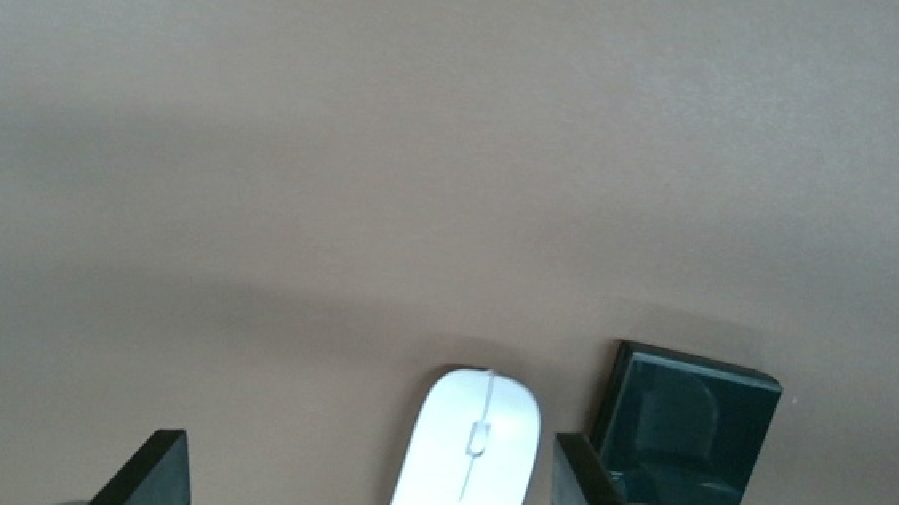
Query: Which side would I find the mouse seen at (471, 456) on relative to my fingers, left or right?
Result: right
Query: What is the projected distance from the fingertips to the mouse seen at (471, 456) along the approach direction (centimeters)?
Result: 11.0
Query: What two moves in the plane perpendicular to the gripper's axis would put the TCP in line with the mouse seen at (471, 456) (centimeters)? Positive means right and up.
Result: (3.8, -4.7)
